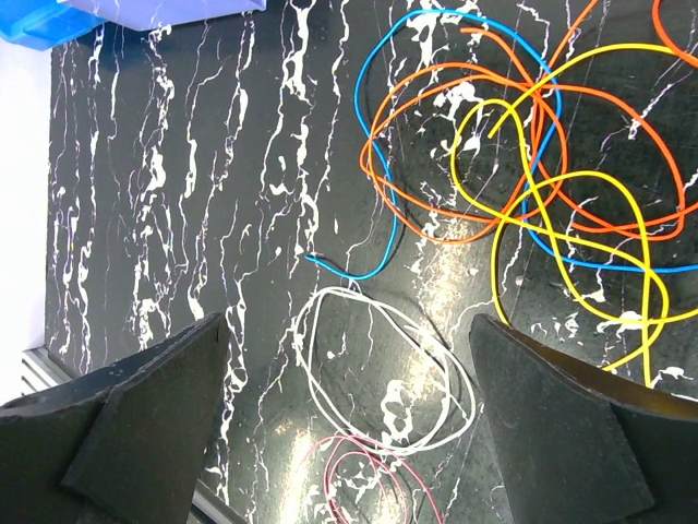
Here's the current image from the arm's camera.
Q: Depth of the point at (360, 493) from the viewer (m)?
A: 0.316 m.
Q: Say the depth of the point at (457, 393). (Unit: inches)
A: 10.5 in.
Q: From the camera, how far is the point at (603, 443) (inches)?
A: 2.8 in.
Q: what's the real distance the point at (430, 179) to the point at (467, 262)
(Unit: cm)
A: 5.5 cm.
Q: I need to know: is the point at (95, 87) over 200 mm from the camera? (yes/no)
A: Yes.
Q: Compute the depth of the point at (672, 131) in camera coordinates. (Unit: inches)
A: 7.7 in.
